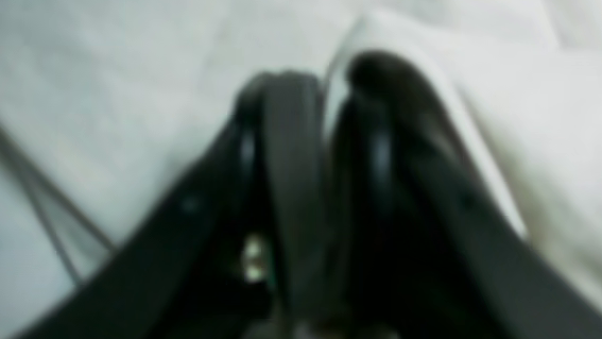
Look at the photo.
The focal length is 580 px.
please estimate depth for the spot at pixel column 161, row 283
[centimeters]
around 7.0 cm
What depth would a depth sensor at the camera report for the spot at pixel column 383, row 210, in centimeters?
around 8.9 cm
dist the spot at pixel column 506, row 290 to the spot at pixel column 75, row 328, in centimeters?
around 4.7 cm
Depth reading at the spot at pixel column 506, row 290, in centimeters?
around 6.4 cm
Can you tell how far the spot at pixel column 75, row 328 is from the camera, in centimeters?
around 6.3 cm
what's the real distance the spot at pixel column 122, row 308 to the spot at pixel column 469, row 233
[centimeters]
around 4.2 cm
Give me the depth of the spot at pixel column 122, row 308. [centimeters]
around 6.6 cm
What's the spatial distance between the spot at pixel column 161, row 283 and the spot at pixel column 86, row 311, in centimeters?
around 0.9 cm
